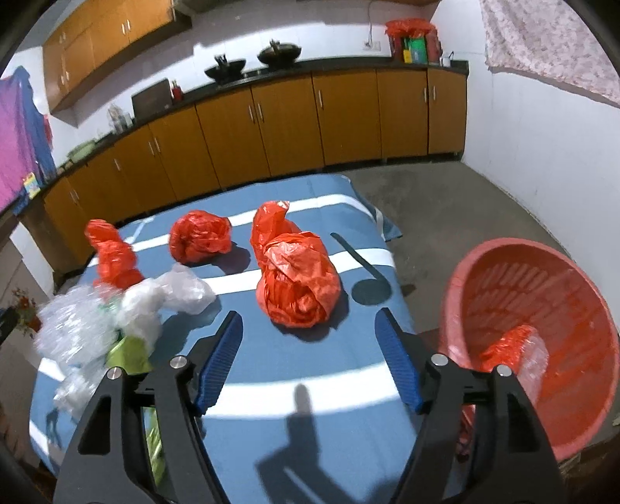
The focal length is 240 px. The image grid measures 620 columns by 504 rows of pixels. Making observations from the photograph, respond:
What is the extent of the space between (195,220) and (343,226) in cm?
18.3

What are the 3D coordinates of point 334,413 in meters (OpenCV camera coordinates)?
(0.017, 0.111, 0.138)

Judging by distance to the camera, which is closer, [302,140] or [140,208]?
[302,140]

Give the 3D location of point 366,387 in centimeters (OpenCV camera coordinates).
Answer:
(4.1, 9.7, 14.8)

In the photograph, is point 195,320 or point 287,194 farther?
point 287,194

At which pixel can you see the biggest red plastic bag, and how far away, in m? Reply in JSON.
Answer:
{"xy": [298, 283], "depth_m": 0.179}

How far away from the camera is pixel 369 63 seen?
1119 millimetres

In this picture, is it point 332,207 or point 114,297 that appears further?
point 332,207

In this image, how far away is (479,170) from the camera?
1.413 metres

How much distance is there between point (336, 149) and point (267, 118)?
0.509 meters

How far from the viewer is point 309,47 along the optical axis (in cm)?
140.9

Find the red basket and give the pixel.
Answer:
(581, 349)

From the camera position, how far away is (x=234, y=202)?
0.401 meters

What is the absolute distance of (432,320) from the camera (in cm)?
69.9

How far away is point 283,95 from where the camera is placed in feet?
4.070

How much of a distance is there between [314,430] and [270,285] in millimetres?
116

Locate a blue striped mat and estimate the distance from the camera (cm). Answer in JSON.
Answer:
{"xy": [329, 411], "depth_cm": 14.0}

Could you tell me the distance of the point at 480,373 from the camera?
6.4 centimetres

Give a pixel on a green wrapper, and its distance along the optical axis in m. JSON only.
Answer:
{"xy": [130, 355], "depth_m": 0.125}

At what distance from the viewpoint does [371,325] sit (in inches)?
7.40

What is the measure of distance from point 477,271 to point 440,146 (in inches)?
67.77
